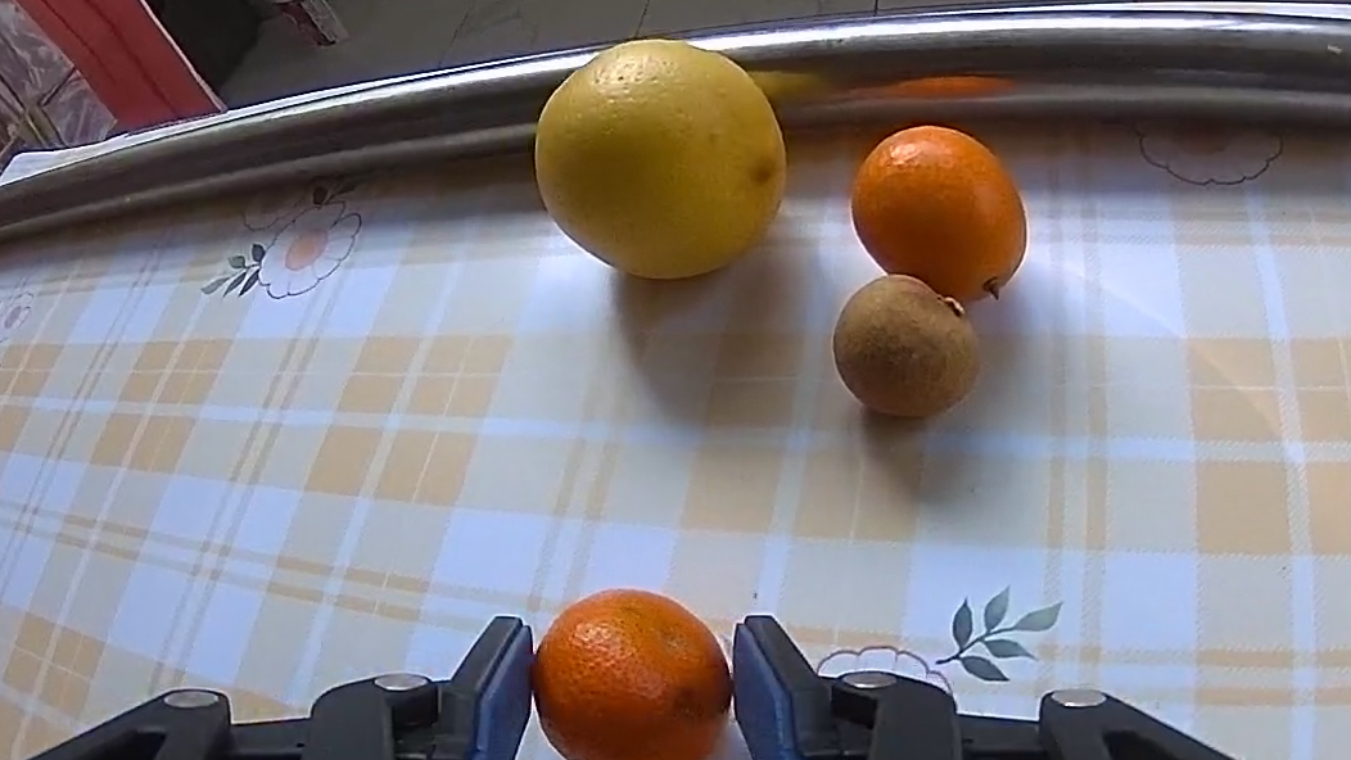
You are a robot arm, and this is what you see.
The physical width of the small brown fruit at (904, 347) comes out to 3 cm.
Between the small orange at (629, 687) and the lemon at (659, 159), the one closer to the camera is the small orange.
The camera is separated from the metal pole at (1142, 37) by 19 cm.
